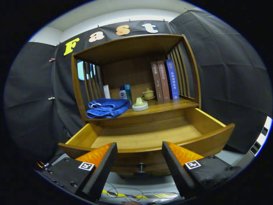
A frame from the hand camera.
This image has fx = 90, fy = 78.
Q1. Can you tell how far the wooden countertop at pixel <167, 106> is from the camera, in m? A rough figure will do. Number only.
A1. 0.41

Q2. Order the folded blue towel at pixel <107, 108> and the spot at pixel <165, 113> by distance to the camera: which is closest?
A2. folded blue towel at pixel <107, 108>

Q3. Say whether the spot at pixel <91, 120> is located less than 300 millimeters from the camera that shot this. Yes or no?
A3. No.

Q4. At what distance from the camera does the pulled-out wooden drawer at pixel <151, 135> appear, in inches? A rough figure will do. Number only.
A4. 15

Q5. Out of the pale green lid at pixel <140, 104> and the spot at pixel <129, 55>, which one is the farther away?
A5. spot at pixel <129, 55>

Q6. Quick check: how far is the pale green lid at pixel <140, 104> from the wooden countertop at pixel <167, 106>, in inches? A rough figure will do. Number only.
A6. 5

